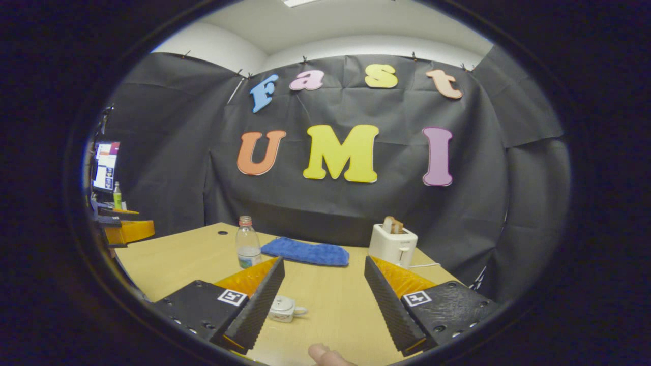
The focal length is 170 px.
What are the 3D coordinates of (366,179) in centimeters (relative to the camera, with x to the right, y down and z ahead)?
(20.5, -10.1, 77.2)

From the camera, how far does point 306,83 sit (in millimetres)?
875

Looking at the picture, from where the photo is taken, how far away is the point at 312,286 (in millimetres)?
432

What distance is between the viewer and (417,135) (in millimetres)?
678

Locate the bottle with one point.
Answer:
(247, 248)

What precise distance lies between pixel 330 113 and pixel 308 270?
0.868m

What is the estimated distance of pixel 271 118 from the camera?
3.093ft

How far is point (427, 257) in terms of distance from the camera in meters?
0.642

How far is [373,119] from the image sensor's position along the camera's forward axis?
2.483ft

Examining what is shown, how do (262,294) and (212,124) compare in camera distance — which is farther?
(212,124)

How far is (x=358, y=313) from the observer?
0.306m

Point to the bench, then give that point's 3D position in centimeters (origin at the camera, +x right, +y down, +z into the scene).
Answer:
(335,310), at (3.0, 30.9, 31.7)

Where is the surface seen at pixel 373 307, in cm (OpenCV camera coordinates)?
(12.8, 31.8, 32.9)

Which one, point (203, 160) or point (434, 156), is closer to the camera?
point (434, 156)

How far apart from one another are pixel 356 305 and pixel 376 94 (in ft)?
3.504

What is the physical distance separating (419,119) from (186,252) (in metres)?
1.263

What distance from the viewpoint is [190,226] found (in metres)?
0.942

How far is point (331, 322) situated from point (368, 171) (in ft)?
2.304

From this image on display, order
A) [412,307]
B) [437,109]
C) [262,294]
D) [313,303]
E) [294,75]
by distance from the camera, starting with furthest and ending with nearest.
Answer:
[294,75] → [437,109] → [313,303] → [262,294] → [412,307]
